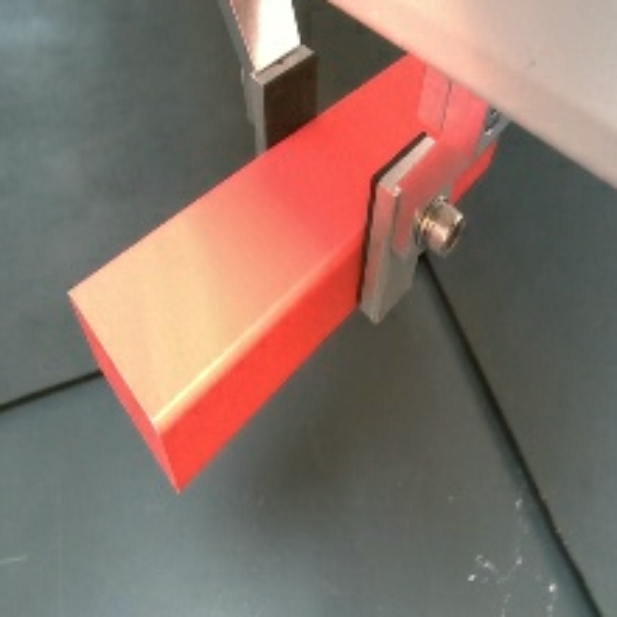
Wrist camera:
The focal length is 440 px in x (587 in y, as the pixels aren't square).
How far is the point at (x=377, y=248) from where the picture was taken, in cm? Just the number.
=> 12.3
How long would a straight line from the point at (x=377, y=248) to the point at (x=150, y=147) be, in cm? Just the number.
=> 17.8
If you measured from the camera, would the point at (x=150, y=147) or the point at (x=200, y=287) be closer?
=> point at (x=200, y=287)
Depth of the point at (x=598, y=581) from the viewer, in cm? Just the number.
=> 20.9
